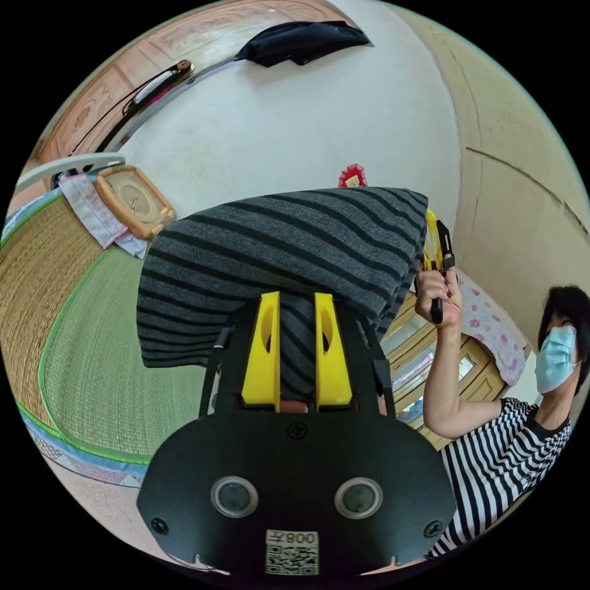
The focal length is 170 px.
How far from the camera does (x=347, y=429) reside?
0.153ft

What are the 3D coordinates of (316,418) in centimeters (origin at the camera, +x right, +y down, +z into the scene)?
(0.6, 3.9, 5.0)

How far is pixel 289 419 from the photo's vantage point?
0.164 ft

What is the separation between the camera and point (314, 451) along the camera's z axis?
0.041 metres

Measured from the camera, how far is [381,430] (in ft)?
0.148

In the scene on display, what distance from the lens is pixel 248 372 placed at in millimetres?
71

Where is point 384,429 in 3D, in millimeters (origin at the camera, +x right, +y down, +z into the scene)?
(30, 44, 45)

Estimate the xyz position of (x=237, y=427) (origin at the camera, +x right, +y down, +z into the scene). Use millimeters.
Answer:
(-20, 42, 46)

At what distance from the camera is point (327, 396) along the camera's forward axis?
0.064 metres

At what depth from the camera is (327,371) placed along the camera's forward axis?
0.073 meters

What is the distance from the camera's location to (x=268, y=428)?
4.7 cm

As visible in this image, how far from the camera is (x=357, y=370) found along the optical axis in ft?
0.238
